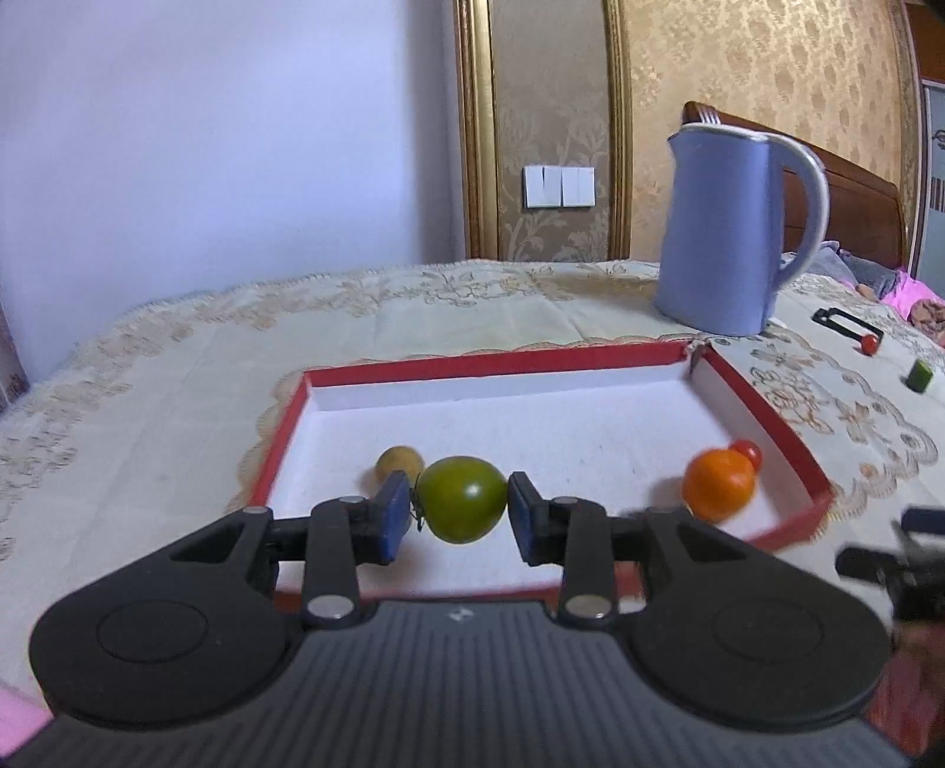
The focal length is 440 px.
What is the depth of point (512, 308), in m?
0.493
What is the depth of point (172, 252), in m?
0.776
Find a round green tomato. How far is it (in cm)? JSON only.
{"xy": [463, 499], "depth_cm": 14.1}
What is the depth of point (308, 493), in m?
0.245
